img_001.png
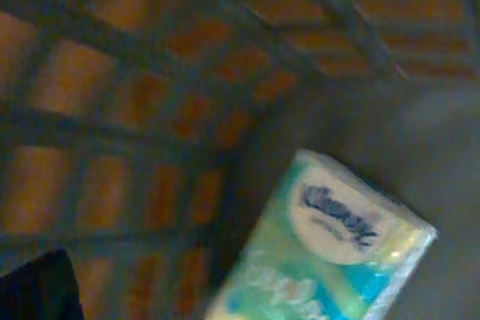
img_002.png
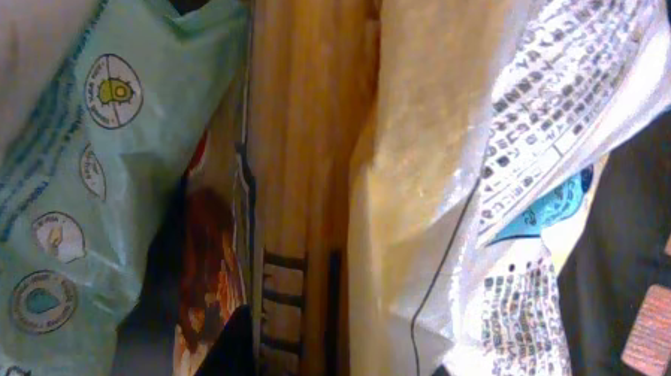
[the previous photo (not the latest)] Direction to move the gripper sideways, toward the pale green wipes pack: right.
